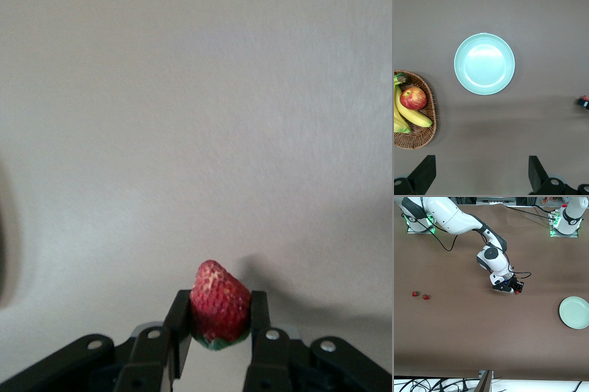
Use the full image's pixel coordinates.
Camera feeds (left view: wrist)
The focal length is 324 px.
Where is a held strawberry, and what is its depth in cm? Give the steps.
Position in the image: (219, 304)
Edges: (220, 264), (220, 349)
Apparent size = 349 - 264 = 85 px
Physical size ≈ 3.6 cm
Distance from the camera = focal length × physical size / apparent size = 324 × 3.6 / 85 = 13.7 cm
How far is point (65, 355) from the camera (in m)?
0.104
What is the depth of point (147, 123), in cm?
20.0
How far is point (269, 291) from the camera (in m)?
0.168
